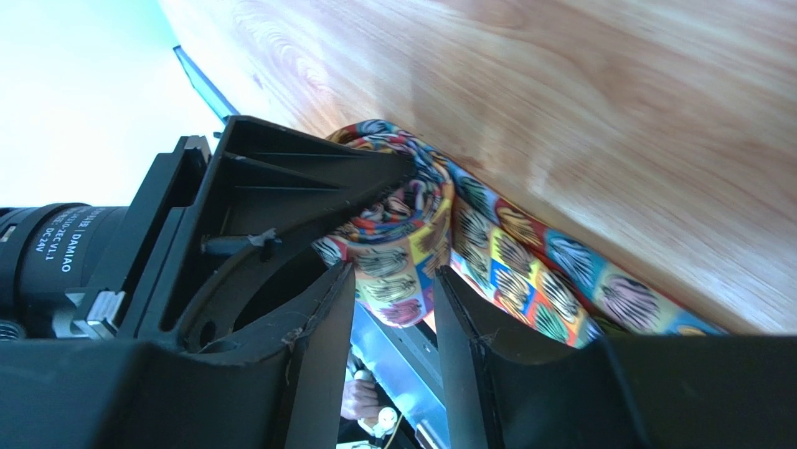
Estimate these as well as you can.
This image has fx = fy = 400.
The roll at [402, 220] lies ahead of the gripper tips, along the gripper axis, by 2.1 cm.
